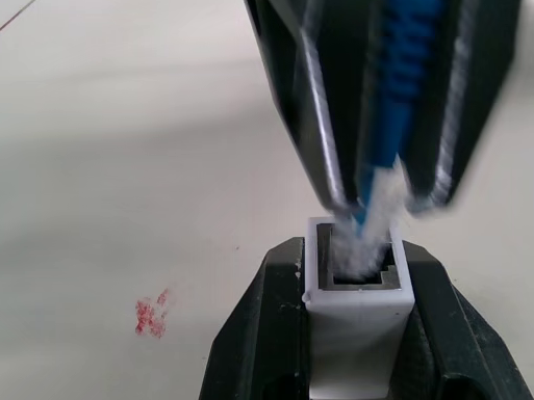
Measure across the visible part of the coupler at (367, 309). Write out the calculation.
Real size ≈ 1.8 cm
Endpoints: (306, 307), (410, 312)
Apparent size = √((410 − 306)² + (312 − 307)²) = 104 px
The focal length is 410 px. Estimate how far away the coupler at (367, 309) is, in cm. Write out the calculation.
Depth = focal length × real size ÷ apparent size = 410 × 1.8 ÷ 104 = 7.1 cm
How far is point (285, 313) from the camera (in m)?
0.07
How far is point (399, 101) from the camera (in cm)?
5.8
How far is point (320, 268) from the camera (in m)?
0.07
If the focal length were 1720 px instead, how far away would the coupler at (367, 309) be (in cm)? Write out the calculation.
Depth = focal length × real size ÷ apparent size = 1720 × 1.8 ÷ 104 = 29.8 cm
